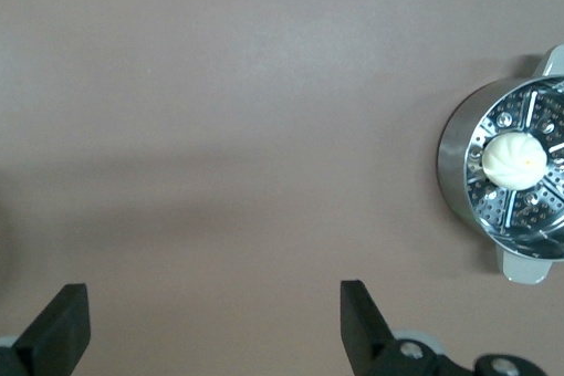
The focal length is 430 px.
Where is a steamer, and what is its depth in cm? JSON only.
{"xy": [458, 154], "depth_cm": 56.0}
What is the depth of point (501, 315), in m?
0.624
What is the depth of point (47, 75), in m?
0.598
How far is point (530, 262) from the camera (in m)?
0.562
